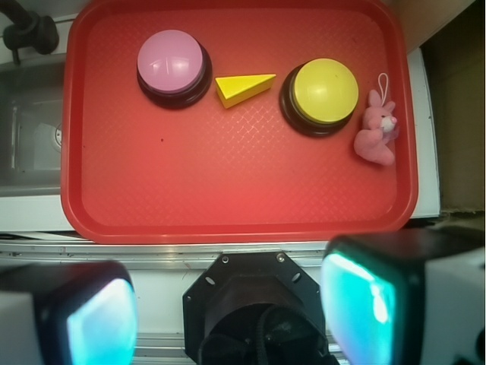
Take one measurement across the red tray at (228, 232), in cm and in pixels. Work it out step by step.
Real size ~ 40.6 cm
Edges: (63, 122), (412, 122)
Size in pixels = 412 - 63 = 349 px
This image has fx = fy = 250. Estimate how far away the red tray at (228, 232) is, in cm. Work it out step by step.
Depth = focal length * real size / size in pixels = 250 * 40.6 / 349 = 29.1 cm
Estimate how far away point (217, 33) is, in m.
0.298
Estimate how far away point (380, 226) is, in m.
0.285
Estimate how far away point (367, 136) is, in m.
0.273
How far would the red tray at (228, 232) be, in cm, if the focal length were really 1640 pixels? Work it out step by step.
Depth = focal length * real size / size in pixels = 1640 * 40.6 / 349 = 190.8 cm
